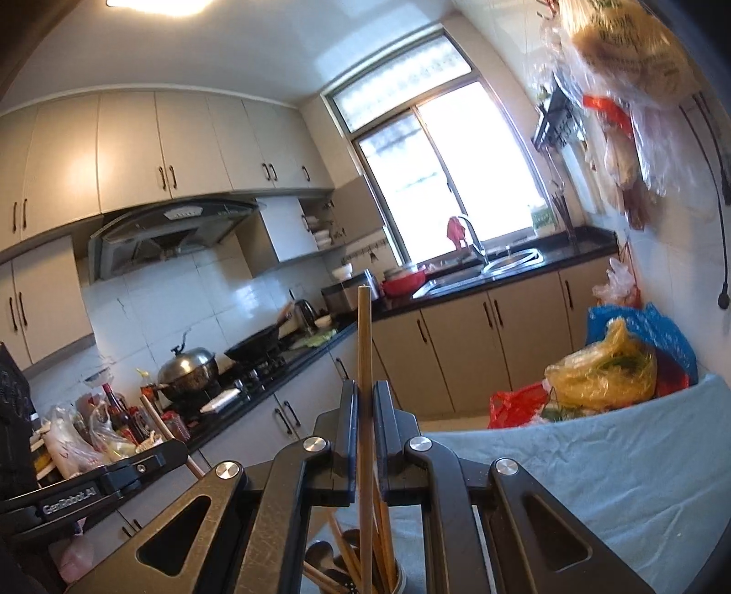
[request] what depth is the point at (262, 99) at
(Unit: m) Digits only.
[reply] 1.53
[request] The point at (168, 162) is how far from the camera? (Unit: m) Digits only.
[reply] 0.94
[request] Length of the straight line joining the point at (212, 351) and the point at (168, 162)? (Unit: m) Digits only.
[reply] 1.01
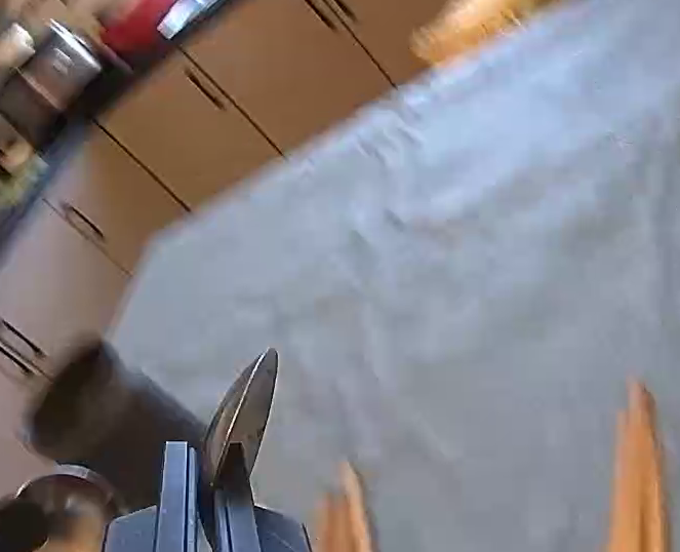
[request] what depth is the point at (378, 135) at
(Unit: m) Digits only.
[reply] 0.53
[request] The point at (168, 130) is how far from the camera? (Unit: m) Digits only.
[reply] 1.63
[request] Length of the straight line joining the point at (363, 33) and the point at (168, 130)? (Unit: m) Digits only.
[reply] 0.60
